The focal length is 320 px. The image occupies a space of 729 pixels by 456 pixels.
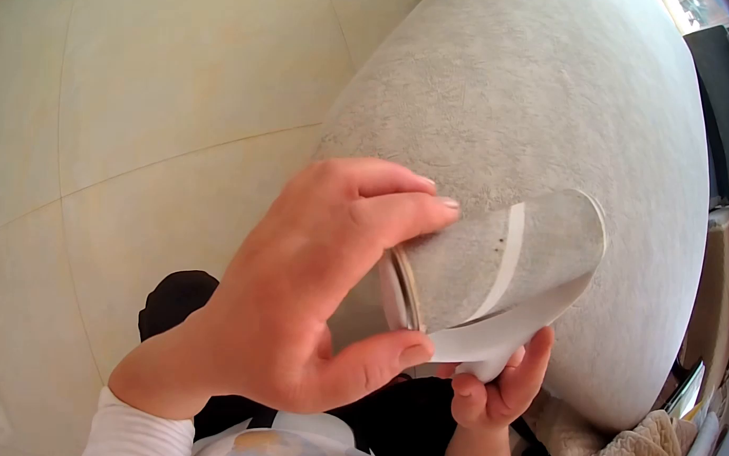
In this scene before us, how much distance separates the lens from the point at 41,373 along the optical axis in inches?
17.70

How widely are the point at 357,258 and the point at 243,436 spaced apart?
26.9 centimetres

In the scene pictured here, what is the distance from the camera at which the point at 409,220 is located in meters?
0.115

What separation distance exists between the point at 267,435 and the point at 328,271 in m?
0.266

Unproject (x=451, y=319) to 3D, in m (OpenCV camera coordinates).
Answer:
(0.036, 0.036, 0.125)

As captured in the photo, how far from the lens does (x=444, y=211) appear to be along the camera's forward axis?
0.122 meters

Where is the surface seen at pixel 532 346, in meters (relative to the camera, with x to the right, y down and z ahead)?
(0.100, 0.064, 0.160)

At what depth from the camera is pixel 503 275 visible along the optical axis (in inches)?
4.79

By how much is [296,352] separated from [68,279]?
82.6cm

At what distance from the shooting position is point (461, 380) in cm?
18.7

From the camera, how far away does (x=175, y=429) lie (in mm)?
201

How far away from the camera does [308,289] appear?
109 mm

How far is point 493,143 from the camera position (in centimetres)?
31.3

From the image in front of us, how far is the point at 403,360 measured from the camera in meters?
0.119

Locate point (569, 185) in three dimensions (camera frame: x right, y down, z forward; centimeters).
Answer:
(24.4, -5.4, 32.2)

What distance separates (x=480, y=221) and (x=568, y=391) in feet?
1.538
